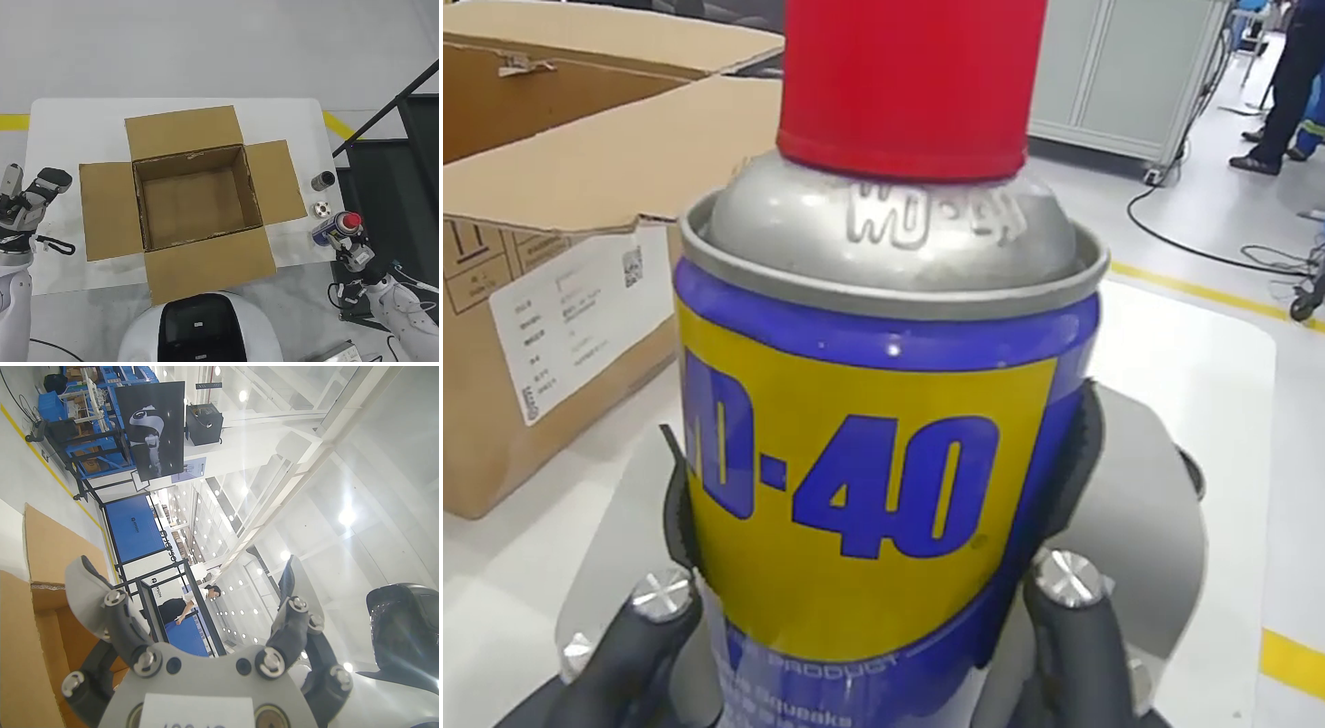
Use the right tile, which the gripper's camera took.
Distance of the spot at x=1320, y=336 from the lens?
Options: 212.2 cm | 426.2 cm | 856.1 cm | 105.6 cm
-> 212.2 cm
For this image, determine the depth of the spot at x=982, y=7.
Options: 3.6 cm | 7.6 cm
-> 7.6 cm
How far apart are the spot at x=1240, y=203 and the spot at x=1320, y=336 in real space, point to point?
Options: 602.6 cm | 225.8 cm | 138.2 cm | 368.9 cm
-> 138.2 cm
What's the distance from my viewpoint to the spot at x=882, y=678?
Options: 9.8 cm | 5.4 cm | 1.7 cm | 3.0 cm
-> 9.8 cm
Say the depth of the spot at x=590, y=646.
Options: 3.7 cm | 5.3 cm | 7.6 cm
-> 7.6 cm
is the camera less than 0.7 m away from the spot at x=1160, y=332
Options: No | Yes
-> Yes
